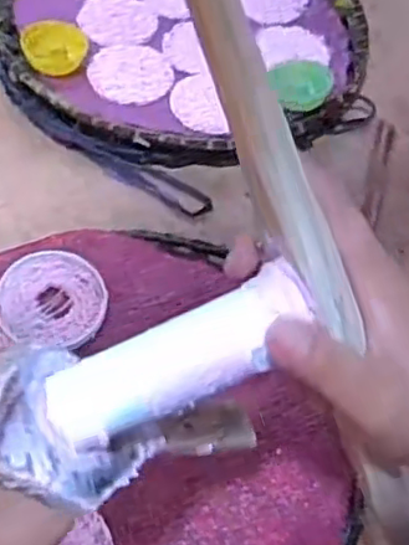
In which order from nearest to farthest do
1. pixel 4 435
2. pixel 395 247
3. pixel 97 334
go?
pixel 4 435
pixel 97 334
pixel 395 247

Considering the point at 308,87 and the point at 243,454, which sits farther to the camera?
the point at 308,87

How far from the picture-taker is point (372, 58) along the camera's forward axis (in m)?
0.785

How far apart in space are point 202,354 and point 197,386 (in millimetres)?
13

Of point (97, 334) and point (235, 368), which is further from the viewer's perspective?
point (97, 334)

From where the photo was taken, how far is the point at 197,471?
0.531m

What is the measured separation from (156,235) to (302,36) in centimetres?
28.0

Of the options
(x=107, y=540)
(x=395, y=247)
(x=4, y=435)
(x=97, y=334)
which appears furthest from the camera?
(x=395, y=247)

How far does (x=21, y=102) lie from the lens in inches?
27.52

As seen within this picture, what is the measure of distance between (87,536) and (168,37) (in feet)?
1.586

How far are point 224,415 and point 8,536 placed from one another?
139 mm

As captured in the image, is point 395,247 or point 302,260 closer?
point 302,260

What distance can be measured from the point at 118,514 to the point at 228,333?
0.270 meters

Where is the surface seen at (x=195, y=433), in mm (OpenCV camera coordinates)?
(-4, 79, 363)

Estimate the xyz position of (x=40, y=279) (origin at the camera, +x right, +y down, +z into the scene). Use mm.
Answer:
(-134, 6, 599)

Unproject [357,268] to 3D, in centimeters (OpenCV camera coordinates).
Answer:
(6.0, -0.2, 28.9)

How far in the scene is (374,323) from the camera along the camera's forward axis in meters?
0.288

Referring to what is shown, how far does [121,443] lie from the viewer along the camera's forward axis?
31.3 cm

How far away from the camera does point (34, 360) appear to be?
29.5cm

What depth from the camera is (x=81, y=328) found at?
1.907 ft

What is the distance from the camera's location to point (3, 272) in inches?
23.60

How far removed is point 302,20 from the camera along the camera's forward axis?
2.529 ft

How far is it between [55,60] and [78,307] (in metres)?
0.249
